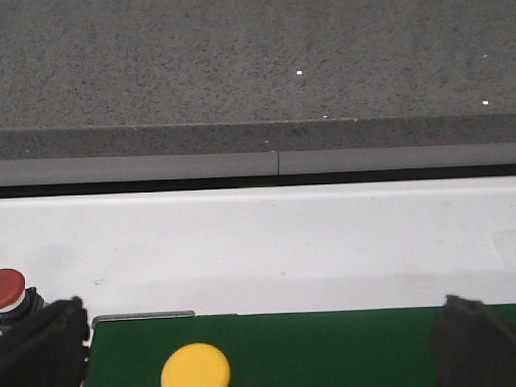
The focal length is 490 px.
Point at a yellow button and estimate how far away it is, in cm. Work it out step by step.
Position in the image: (196, 373)
Edge pixels: (161, 376), (229, 376)
Size in the image = 229 - 161 = 68 px
Real size ≈ 3.9 cm
Depth = focal length * real size / size in the image = 490 * 3.9 / 68 = 28.1 cm
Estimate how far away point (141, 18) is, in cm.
61.3
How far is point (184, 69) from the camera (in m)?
0.542
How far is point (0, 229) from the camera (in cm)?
53.1
